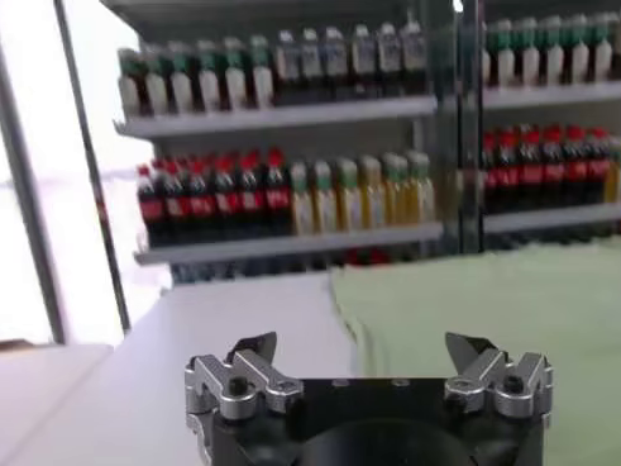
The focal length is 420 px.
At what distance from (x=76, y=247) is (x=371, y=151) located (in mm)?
1325

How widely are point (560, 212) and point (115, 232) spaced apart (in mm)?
1633

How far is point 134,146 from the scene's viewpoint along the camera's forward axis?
1.632 metres

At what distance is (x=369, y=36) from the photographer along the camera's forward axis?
1151mm

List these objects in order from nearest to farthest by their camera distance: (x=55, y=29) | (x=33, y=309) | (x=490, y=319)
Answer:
(x=490, y=319) → (x=55, y=29) → (x=33, y=309)

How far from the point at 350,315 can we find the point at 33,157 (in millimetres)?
1756

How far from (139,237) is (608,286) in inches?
45.47

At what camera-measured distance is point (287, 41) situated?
1.144 meters

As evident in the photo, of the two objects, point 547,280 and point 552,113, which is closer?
point 547,280

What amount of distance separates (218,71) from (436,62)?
23.60 inches

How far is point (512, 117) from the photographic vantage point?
1460 mm

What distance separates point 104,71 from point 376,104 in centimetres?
108.1

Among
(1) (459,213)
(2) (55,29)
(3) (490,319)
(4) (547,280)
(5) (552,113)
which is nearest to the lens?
(3) (490,319)

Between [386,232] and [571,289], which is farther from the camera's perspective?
[386,232]

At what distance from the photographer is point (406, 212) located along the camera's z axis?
122.0 cm

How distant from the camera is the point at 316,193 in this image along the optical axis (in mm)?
1205

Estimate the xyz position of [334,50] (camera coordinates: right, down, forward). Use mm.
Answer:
(68, -504, 1149)

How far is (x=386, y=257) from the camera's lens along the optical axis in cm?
136.5

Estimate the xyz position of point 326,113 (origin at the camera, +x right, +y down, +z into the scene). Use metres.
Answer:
(0.046, -0.324, 1.134)

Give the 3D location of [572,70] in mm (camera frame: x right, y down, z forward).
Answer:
(772, -479, 1169)

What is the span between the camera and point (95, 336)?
1948 millimetres

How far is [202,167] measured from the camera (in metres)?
1.234

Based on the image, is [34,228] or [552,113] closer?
[552,113]
